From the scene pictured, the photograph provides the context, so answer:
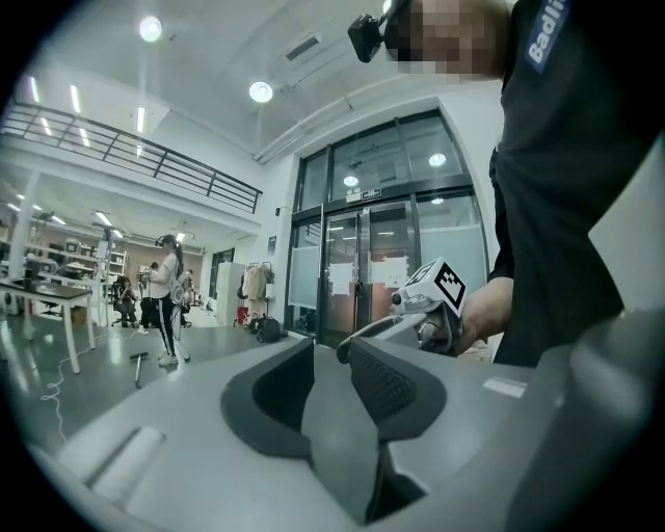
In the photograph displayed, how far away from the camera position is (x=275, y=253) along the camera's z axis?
11.295 feet

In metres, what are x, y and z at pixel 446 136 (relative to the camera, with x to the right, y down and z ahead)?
(2.135, -2.333, 2.044)

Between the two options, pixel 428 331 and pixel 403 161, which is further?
pixel 403 161

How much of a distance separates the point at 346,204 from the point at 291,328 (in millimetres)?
2899

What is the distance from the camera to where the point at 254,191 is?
4.17m

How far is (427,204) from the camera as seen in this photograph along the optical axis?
213.3 centimetres

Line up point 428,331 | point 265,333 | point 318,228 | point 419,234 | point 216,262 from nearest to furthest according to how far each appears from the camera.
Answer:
1. point 428,331
2. point 419,234
3. point 265,333
4. point 318,228
5. point 216,262

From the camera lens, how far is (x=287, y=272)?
352.3 centimetres

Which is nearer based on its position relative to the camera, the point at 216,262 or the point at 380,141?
the point at 380,141

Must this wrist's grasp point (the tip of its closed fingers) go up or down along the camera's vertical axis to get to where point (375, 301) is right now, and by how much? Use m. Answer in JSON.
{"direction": "down", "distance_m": 0.567}

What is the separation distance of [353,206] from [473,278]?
7.279 ft

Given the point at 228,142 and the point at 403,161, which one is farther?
the point at 228,142

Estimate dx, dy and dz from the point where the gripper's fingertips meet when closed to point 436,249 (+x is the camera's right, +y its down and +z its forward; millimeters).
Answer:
(1488, -226, 1863)

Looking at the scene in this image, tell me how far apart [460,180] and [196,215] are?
4.94m

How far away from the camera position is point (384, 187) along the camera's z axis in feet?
8.01

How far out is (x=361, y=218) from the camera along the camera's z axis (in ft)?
8.82

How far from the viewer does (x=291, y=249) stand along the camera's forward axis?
3638 mm

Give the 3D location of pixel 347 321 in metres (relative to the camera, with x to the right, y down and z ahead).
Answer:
(0.281, 1.021, 2.577)

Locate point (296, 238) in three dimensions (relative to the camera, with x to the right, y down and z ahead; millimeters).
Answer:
(-829, -569, 3696)

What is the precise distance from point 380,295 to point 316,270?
55.05 inches

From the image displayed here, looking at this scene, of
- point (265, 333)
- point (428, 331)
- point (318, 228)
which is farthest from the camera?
point (318, 228)

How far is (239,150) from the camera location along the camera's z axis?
3720 millimetres

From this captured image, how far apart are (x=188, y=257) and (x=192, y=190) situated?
525.1cm

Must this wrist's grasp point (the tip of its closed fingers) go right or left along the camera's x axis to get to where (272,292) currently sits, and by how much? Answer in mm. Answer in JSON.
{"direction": "left", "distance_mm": 1160}

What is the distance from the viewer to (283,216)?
3.51m

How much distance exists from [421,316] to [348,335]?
2.64m

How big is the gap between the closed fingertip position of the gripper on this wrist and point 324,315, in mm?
2910
